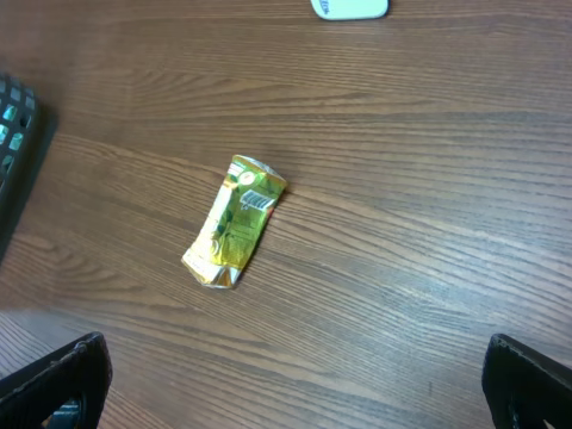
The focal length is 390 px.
Checking: how far is the point at column 272, row 148 from my camera right now? Report lengths in mm. Reply in plain English. -> Roughly 452mm from the viewpoint.
Is the point at column 565, row 269 less than 100mm out from the lens? -> No
distance camera the point at column 306, row 178
Report lengths in mm. Reply in plain English. -> Its depth is about 424mm.
Is it the point at column 150, row 308 or the point at column 237, row 378 that's closer to the camera? Reply in plain English. -> Closer: the point at column 237, row 378
